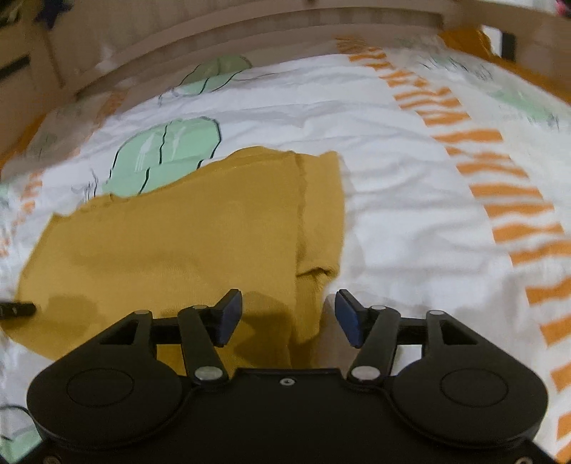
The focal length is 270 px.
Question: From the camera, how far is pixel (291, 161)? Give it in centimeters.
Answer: About 24.8 centimeters.

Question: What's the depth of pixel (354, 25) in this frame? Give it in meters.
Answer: About 0.716 meters.

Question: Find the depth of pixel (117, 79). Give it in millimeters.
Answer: About 864 millimeters.

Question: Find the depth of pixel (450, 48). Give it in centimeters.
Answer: About 57.5 centimeters.

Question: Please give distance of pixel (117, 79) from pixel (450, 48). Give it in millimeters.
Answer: About 1322 millimeters.

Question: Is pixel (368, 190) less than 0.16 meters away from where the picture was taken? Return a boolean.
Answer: False

